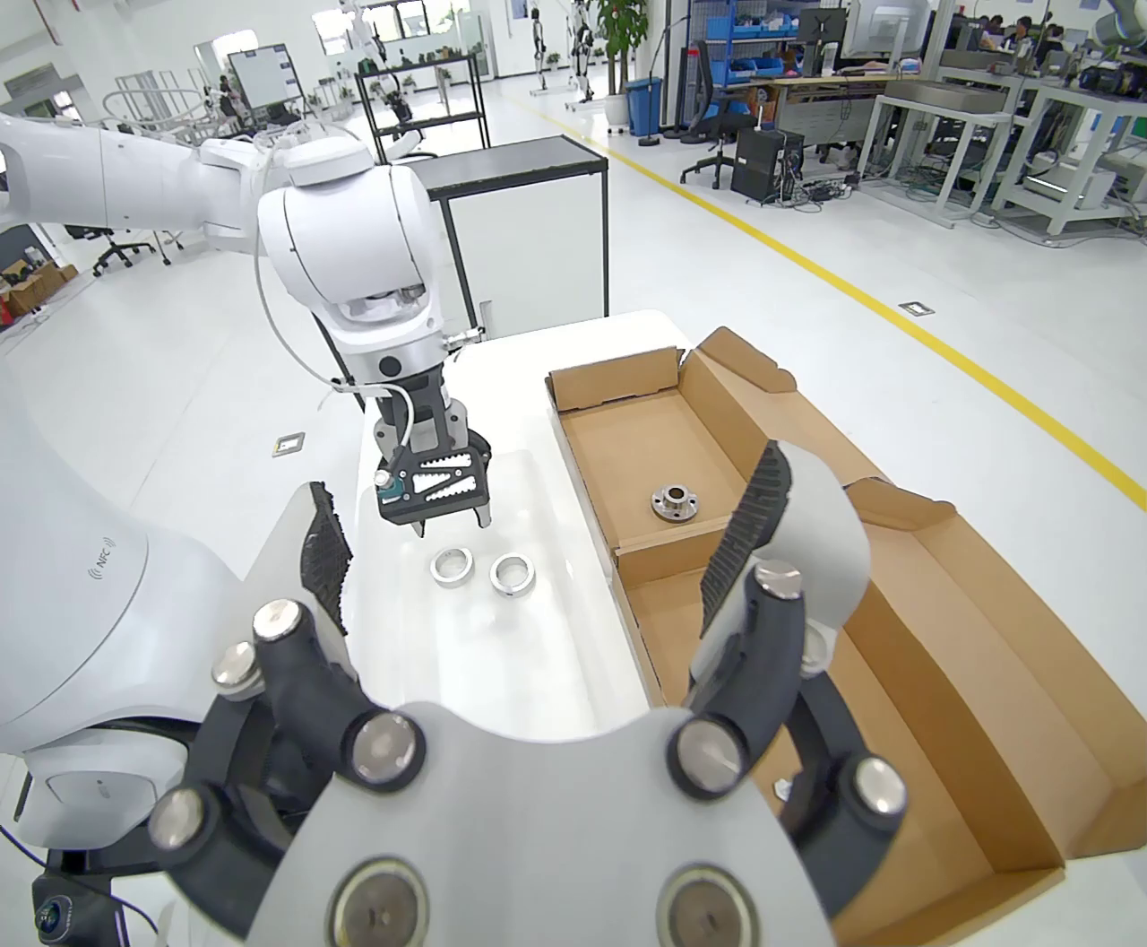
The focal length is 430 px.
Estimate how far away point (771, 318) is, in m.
2.055
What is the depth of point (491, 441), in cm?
65.1
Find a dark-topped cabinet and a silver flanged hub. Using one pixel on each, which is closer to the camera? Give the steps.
Dark-topped cabinet: at (530, 170), depth ≈ 92.6 cm
Silver flanged hub: at (675, 499), depth ≈ 51.6 cm
Comparison: 51.6 < 92.6
Closer to the camera: silver flanged hub
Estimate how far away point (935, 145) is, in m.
3.114
